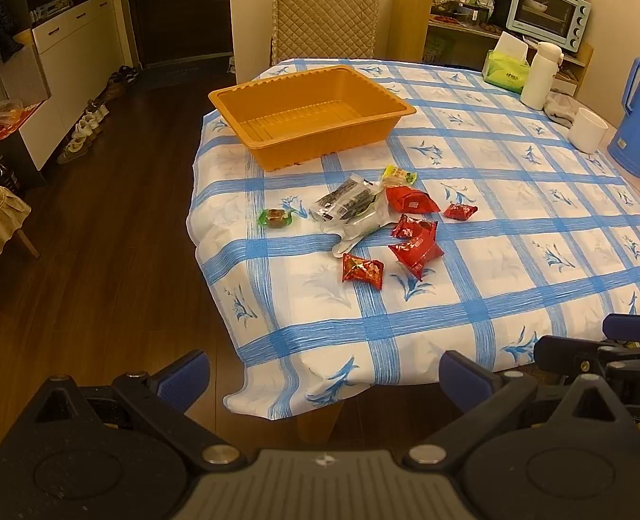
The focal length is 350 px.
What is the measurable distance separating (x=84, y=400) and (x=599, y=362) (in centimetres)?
19.5

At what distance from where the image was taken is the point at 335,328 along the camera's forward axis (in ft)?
1.114

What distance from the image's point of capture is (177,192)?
61.44 inches

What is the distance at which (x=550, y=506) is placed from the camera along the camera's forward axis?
37 mm

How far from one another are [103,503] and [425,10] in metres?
1.442

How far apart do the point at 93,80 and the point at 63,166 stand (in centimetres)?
84.9

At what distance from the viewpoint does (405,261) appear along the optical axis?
368 mm

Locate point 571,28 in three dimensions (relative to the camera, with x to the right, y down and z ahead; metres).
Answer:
(1.168, -1.096, 1.054)

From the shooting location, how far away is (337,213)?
41.2 centimetres

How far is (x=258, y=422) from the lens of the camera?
37.79 inches

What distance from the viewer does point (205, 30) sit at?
8.296 feet

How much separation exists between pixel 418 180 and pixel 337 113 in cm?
21.7

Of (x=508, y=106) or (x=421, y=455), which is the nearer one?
(x=421, y=455)

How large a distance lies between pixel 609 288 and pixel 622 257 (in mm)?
98

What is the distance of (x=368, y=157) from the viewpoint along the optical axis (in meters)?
0.520

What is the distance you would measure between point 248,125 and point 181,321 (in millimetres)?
815

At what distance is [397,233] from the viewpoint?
419 millimetres

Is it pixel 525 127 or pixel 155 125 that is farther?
pixel 155 125

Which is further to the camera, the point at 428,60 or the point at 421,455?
the point at 428,60

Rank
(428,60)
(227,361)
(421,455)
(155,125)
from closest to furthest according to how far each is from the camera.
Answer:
(421,455), (227,361), (428,60), (155,125)

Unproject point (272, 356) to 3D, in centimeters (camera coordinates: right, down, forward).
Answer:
(-5.1, 10.3, 36.7)

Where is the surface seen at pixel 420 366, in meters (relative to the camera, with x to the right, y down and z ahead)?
(0.099, 0.104, 0.325)

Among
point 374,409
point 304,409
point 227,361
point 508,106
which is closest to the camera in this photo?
point 304,409
